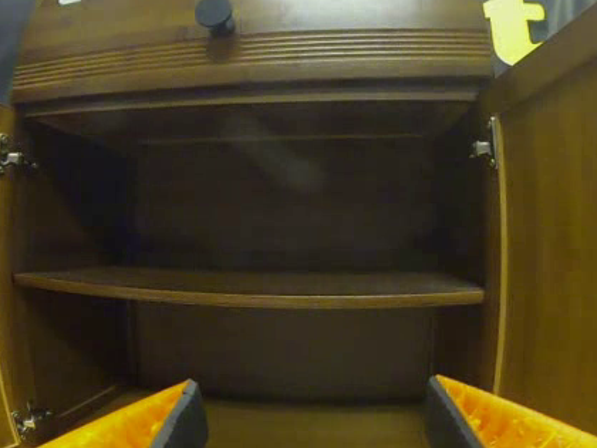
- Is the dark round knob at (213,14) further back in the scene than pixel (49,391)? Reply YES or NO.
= NO
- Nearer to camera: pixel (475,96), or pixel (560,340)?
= pixel (560,340)
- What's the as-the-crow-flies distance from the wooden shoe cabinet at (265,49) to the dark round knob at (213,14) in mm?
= 66
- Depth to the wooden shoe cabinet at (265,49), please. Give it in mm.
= 427
